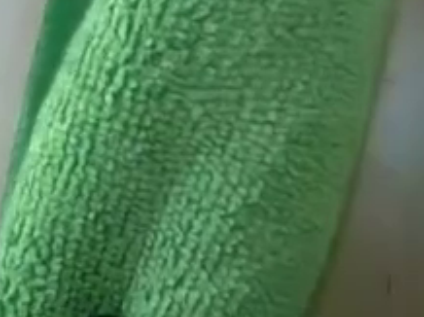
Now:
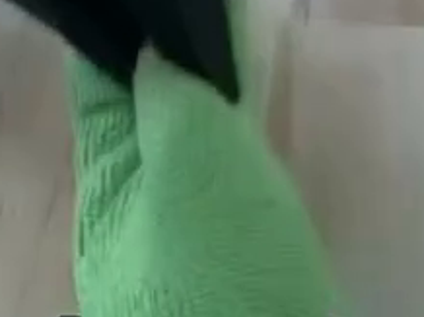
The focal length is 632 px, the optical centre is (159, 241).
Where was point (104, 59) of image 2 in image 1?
out of view
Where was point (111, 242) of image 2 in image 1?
moved
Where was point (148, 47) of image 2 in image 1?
out of view
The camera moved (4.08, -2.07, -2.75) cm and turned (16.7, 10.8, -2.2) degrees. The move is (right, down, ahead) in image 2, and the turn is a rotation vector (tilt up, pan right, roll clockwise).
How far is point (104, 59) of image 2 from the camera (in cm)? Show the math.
In image 1: out of view, so can't triangulate
Estimated depth ≈ 14.7 cm
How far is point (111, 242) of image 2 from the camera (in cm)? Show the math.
In image 1: it moved, so can't triangulate
Estimated depth ≈ 13.2 cm
